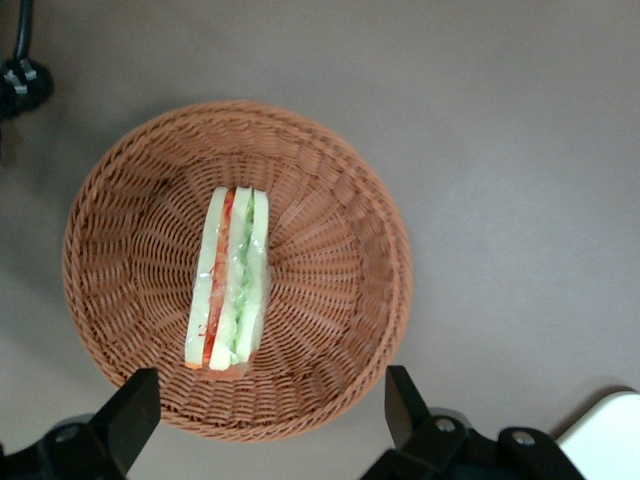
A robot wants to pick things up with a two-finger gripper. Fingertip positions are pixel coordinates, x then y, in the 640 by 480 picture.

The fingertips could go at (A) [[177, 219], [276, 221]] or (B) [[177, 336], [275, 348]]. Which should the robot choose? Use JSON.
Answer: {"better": "B", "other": "slips"}

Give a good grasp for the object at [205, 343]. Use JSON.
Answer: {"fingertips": [[171, 322], [279, 313]]}

